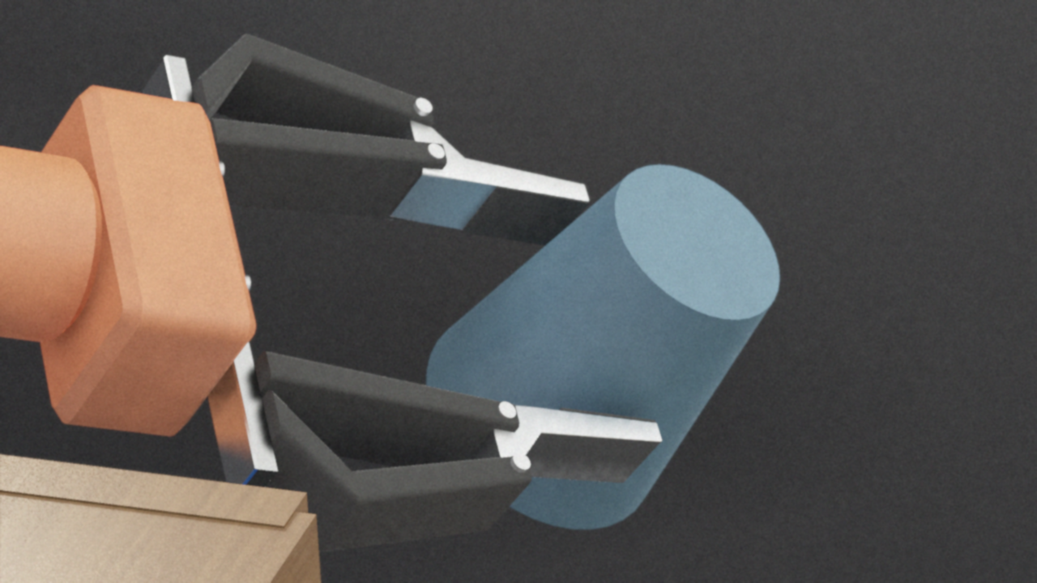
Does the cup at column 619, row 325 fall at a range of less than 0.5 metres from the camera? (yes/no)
no
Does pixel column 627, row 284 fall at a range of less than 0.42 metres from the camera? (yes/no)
no
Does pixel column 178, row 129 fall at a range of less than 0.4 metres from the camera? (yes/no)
no
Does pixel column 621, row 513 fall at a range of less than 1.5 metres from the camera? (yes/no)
yes
